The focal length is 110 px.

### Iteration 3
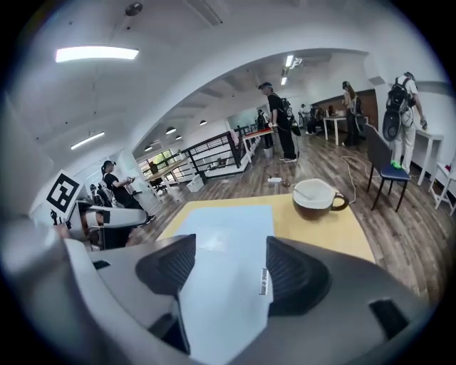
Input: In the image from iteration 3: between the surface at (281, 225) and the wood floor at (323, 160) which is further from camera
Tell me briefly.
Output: The wood floor at (323, 160), I'd say.

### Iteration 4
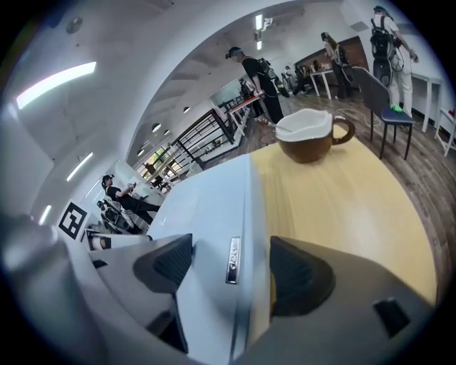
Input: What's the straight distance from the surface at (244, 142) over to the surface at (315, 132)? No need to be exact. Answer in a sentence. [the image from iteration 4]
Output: It's about 2.6 m.
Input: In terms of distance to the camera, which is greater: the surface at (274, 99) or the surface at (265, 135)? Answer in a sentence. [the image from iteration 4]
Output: The surface at (265, 135) is further away.

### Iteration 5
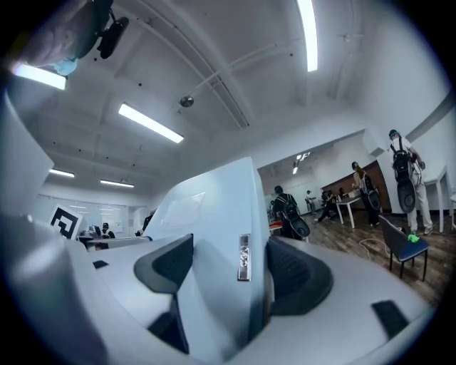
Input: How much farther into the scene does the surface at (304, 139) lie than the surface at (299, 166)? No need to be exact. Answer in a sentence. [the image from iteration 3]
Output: The surface at (304, 139) sits 1.7 m further back.
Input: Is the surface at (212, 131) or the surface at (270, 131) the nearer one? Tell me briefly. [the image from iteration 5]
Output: Closer: the surface at (270, 131)
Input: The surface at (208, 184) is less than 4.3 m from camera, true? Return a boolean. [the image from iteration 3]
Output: true
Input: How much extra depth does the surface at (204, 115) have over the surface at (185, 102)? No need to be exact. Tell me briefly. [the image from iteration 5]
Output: Roughly 1.2 m.
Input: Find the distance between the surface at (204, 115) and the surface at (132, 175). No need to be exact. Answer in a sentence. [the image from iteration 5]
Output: That's roughly 4.2 m.
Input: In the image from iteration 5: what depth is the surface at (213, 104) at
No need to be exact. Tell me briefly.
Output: 2.2 m from the camera.
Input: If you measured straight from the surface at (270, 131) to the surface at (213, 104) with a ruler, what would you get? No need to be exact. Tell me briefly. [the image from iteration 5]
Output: Roughly 1.5 m in a straight line.
